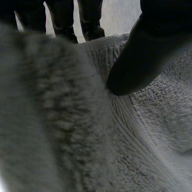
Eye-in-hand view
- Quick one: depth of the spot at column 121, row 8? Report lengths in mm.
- 1003 millimetres
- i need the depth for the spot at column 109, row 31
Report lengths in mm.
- 941 millimetres
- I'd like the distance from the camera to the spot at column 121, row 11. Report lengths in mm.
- 1002 millimetres
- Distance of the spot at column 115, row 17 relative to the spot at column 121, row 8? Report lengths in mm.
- 82 millimetres
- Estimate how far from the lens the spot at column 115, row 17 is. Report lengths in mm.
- 974 millimetres
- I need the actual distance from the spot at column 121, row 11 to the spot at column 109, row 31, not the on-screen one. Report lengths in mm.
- 178 millimetres
